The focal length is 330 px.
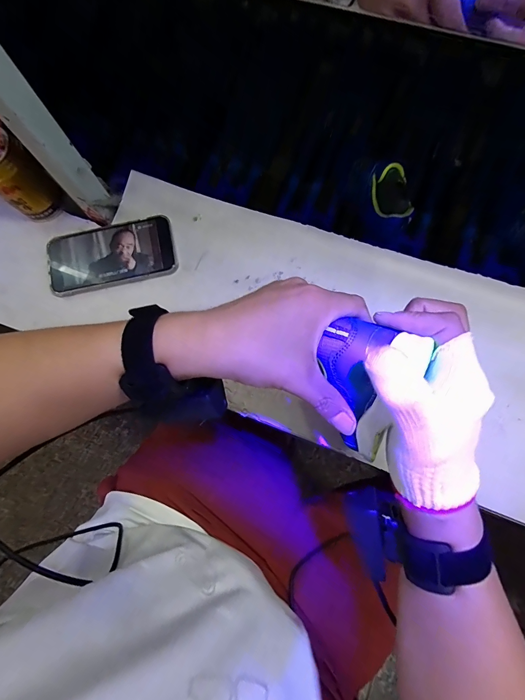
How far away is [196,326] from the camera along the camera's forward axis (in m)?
0.23

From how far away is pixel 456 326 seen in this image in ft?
0.71

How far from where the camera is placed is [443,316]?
223mm

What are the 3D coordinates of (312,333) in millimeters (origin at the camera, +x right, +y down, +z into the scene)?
(36, -12, 236)

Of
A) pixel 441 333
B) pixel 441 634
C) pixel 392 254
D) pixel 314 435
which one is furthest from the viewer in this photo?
pixel 392 254

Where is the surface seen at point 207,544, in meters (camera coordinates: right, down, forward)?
(-0.064, 0.223, 0.379)

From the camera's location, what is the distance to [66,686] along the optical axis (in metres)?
0.18

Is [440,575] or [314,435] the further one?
[314,435]

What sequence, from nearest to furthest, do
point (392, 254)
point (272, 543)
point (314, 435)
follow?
point (314, 435)
point (392, 254)
point (272, 543)

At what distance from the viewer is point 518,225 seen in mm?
459

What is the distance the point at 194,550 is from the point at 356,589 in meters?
0.25

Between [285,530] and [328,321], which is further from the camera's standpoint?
[285,530]

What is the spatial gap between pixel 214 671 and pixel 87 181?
486 millimetres

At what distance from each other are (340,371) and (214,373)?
0.09 m

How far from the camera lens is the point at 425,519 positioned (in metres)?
0.23

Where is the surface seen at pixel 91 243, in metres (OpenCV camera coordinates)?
(-0.220, -0.137, 0.425)

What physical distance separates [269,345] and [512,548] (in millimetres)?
1179

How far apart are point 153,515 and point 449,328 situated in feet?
1.37

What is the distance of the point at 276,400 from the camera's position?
0.39 metres

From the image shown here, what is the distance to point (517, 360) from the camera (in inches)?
14.87

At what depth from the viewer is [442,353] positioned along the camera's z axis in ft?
0.71

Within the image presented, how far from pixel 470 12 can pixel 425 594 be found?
518 mm

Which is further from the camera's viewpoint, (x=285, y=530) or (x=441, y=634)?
(x=285, y=530)
